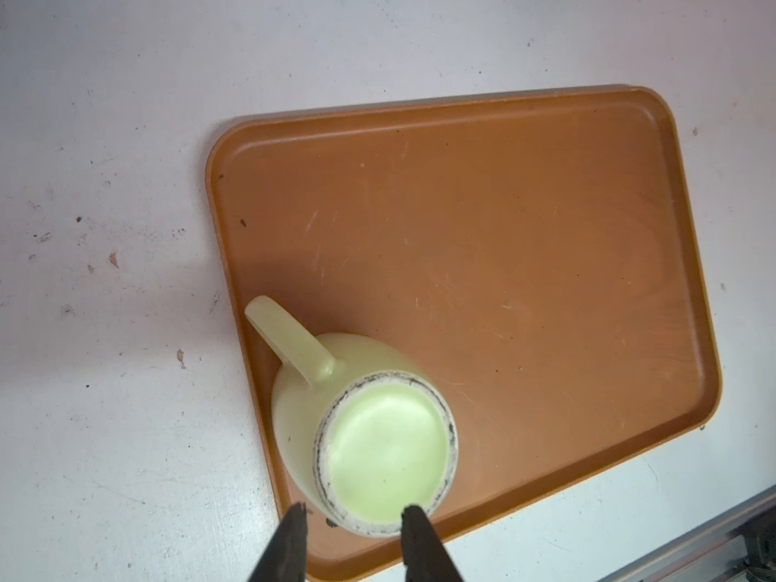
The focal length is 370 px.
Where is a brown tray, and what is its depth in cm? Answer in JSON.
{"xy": [480, 230], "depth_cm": 26.6}
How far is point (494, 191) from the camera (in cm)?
27.0
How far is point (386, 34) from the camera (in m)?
0.255
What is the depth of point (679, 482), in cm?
31.4
